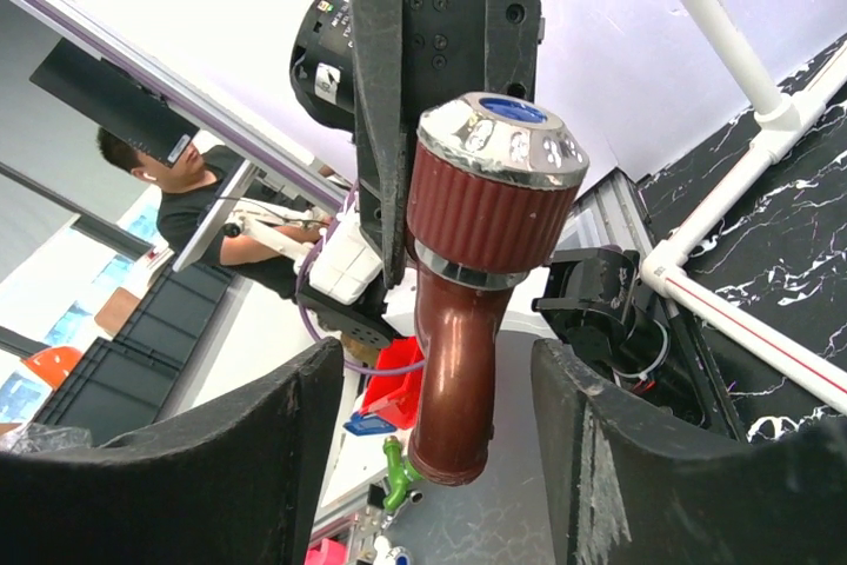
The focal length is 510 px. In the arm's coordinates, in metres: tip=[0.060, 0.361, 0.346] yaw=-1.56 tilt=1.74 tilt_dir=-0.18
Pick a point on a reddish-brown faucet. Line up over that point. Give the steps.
Reddish-brown faucet: at (500, 167)
Going straight down, the gripper lands: below the image
Gap right in the image ~ 0.057 m
Gap up in the image ~ -0.018 m, after correcting for the viewing angle (in raw pixels, the point is above the landing spot)
Image right, in the arm's axes = (cos(yaw), sin(yaw)) = (cos(-1.56), sin(-1.56)) = (0.011, -1.000)
Image up, in the arm's axes = (-sin(yaw), cos(yaw)) = (1.000, 0.011)
Move = gap right * image right + gap up * image up = 0.057 * (0.011, -1.000) + (-0.018) * (1.000, 0.011) = (-0.017, -0.057) m
Goal = tip + move = (0.060, 0.361) + (-0.017, -0.057) = (0.043, 0.304) m
Length of the move = sqrt((-0.017)**2 + (-0.057)**2) = 0.059 m
Lined up already (within 0.02 m)? 0.059 >= 0.02, so no
